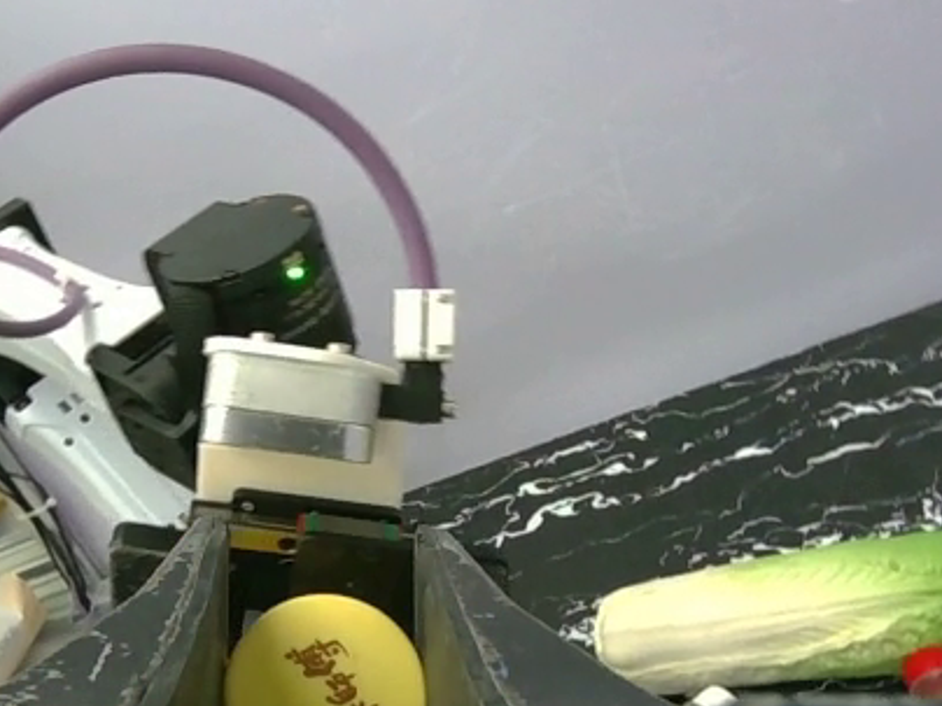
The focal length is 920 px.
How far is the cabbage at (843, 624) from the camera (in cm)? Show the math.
Physical size ~ 7.6 cm
Opposite edges: (833, 545), (851, 677)
Apparent size = sqrt((851 - 833)**2 + (677 - 545)**2) = 133 px
Depth = focal length * physical size / apparent size = 920 * 7.6 / 133 = 52.6 cm
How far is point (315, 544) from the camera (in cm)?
25.4
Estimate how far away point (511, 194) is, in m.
0.790
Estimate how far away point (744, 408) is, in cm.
79.3
